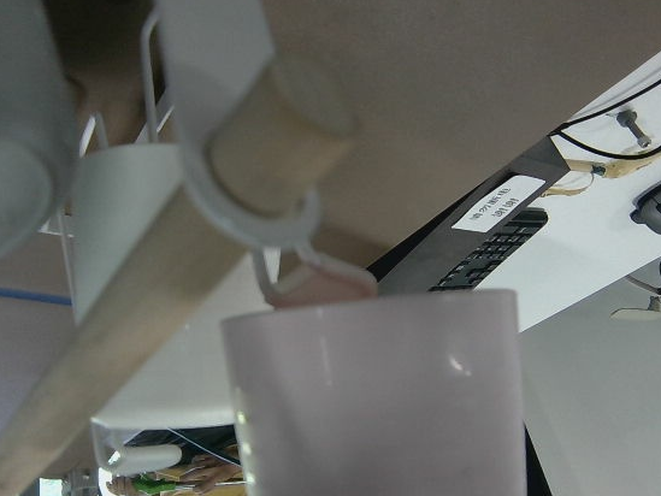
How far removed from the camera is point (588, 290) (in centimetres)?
97.8

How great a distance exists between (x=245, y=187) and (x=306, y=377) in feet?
0.175

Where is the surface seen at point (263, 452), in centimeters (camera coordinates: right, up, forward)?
(-1.5, -4.4, 12.1)

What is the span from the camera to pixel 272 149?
67 millimetres

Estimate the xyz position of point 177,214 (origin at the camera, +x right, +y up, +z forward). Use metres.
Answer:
(-0.020, 0.004, 0.073)

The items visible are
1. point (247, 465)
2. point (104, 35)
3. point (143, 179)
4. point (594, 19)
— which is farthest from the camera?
point (594, 19)

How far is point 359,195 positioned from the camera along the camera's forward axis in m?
0.379

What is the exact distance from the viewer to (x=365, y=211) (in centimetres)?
39.6

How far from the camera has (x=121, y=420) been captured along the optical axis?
0.177 meters

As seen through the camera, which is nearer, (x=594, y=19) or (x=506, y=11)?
(x=506, y=11)

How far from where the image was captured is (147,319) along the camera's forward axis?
0.085 metres

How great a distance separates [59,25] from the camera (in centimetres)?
22.0

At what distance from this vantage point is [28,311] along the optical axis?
15.18 inches

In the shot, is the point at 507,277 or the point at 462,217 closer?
the point at 462,217

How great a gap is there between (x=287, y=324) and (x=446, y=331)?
3.2 cm

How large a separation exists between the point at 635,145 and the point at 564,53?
0.359m

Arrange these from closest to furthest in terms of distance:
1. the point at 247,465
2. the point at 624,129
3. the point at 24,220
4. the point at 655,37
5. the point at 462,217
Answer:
1. the point at 24,220
2. the point at 247,465
3. the point at 655,37
4. the point at 462,217
5. the point at 624,129

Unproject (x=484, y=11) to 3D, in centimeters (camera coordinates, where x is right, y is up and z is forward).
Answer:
(7.7, 11.8, 27.6)

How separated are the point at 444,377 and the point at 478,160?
295 millimetres

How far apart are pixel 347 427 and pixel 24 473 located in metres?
0.081

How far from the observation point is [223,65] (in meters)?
0.081

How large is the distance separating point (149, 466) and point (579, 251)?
753 millimetres

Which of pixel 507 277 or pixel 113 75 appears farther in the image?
pixel 507 277
